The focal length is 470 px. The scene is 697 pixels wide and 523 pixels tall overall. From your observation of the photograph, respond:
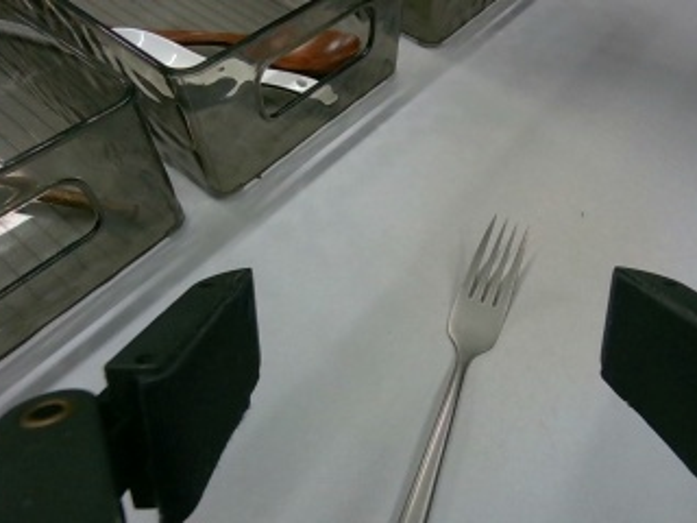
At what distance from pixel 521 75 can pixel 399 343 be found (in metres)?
0.213

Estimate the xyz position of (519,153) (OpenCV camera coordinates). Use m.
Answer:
(0.101, -0.064, 0.270)

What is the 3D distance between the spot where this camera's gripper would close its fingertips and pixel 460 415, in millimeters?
100

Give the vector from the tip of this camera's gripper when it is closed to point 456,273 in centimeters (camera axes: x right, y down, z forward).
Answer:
(3.2, -0.2, 11.5)

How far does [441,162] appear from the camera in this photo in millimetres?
266

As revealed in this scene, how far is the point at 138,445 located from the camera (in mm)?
69

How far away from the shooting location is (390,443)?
186 mm

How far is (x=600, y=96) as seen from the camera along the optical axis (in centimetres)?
29.9

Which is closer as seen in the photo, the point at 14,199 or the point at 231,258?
the point at 14,199

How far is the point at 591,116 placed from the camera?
0.946 ft

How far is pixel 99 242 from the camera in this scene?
20.5cm

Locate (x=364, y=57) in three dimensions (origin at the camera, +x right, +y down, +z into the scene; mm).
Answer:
(10, -115, 268)

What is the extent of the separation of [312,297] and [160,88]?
0.108m

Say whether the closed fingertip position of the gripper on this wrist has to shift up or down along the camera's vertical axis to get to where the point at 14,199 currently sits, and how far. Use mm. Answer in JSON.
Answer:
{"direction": "up", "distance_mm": 28}

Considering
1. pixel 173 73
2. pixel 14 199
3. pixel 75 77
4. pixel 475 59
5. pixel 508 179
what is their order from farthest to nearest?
1. pixel 475 59
2. pixel 508 179
3. pixel 75 77
4. pixel 173 73
5. pixel 14 199

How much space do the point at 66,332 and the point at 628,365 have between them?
21.4 cm

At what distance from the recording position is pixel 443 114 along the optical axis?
0.942 feet

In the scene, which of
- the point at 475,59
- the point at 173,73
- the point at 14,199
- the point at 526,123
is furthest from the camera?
the point at 475,59

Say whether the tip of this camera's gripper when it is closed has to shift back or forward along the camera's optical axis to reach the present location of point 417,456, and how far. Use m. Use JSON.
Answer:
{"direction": "forward", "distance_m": 0.071}

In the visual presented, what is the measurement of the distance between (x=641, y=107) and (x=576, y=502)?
0.827ft

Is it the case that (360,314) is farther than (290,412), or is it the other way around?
(360,314)

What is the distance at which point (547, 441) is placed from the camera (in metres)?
0.185

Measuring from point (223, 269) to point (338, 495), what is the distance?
0.370 ft

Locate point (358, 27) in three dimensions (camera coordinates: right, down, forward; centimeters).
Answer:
(0.6, -13.3, 26.9)

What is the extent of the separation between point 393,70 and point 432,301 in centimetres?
16.3

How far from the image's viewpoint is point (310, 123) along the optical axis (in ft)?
0.865

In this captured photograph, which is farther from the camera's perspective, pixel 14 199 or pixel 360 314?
pixel 360 314
